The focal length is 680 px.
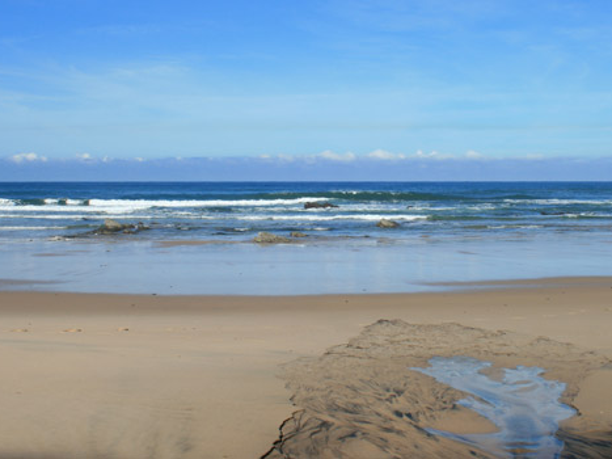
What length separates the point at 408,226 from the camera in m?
24.1

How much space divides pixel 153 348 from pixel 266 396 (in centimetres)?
184

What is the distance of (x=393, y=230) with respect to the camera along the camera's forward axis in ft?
72.8

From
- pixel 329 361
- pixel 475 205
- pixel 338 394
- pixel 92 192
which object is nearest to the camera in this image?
pixel 338 394

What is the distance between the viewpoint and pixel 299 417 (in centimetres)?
368

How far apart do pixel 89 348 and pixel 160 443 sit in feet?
7.84

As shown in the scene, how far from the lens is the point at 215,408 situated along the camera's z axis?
3.87m

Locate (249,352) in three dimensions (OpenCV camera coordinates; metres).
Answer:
(-0.45, 0.98, 5.49)

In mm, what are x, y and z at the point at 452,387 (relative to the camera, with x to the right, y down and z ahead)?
(953, 1025, 4343)

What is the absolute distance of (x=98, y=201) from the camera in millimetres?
45544

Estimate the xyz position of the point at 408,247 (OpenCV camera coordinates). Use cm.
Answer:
(246, 42, 1612)

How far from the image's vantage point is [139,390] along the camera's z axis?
423 cm

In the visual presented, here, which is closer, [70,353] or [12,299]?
[70,353]

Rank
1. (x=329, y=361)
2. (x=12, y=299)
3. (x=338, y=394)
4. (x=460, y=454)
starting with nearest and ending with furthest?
(x=460, y=454), (x=338, y=394), (x=329, y=361), (x=12, y=299)

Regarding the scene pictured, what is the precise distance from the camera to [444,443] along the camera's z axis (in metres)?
3.37

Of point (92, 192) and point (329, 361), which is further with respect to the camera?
point (92, 192)

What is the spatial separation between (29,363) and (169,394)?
1316 mm

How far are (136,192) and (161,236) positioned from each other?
58733 mm

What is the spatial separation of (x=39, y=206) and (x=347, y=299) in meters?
37.2

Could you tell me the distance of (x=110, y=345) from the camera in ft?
18.8

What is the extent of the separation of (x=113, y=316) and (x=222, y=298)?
62.2 inches

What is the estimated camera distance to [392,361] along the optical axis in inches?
198

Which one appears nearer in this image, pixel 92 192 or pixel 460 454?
pixel 460 454
